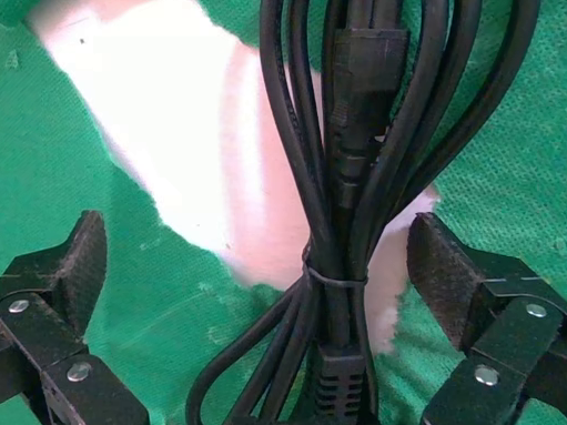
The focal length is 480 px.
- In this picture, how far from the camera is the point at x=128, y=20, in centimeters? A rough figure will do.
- Approx. 16 cm.
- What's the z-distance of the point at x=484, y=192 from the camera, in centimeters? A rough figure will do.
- Approx. 16 cm.
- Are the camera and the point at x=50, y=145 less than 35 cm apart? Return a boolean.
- True
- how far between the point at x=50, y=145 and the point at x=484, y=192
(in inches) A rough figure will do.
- Approx. 6 in.
